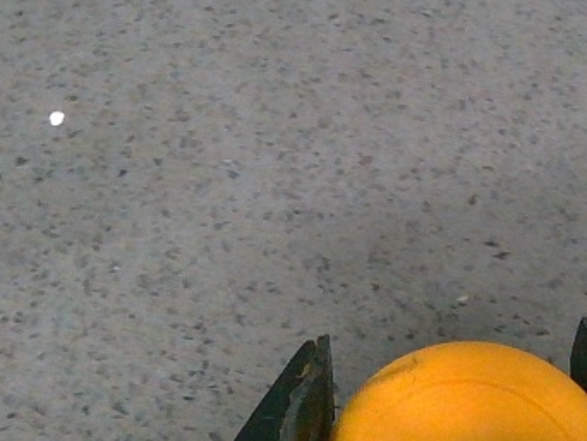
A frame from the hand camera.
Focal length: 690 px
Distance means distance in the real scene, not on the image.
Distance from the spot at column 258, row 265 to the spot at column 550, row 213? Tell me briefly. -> Approximately 8.0 centimeters.
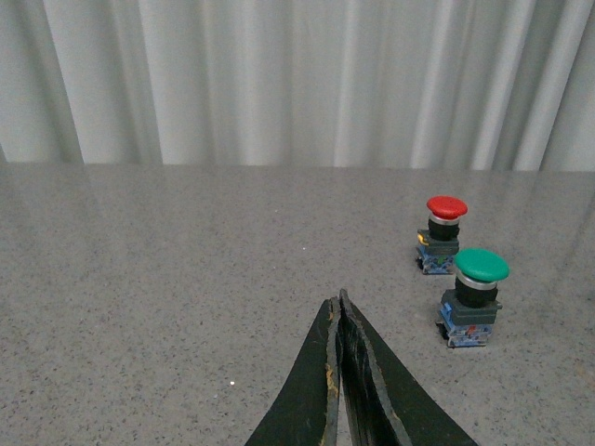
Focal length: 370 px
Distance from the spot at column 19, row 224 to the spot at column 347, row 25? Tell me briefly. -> Approximately 53.9 centimeters.
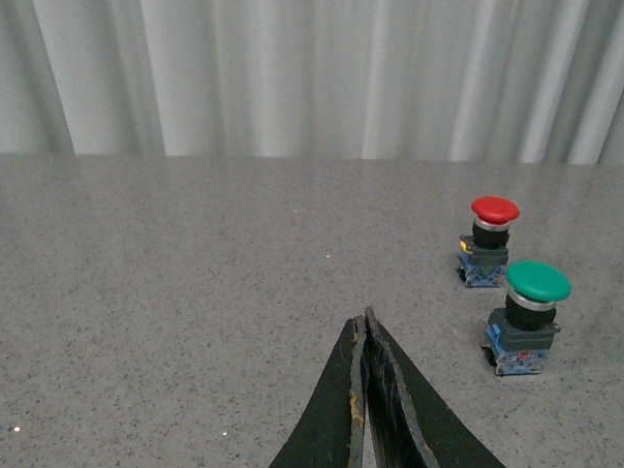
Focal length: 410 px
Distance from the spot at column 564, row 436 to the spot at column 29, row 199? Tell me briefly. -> Approximately 60.6 centimeters.
